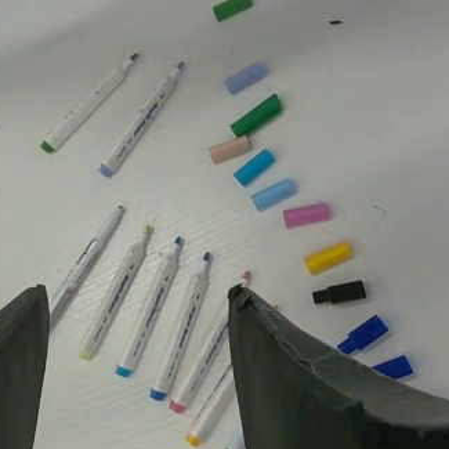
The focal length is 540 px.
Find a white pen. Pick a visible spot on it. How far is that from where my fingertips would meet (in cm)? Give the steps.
Where the fingertips would meet: at (138, 294), depth ≈ 14.9 cm
White pen: at (147, 115), depth ≈ 43.4 cm
Ahead = object depth - fingertip depth = 43.4 - 14.9 = 28.5 cm
Right of the fingertips ≈ 0.4 cm
Down from the fingertips ≈ -11.2 cm
Straight-line distance = √(ahead² + right² + down²) = √(28.5² + 0.4² + (-11.2)²) = 30.6 cm
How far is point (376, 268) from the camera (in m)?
0.365
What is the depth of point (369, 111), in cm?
38.9
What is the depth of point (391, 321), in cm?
35.5
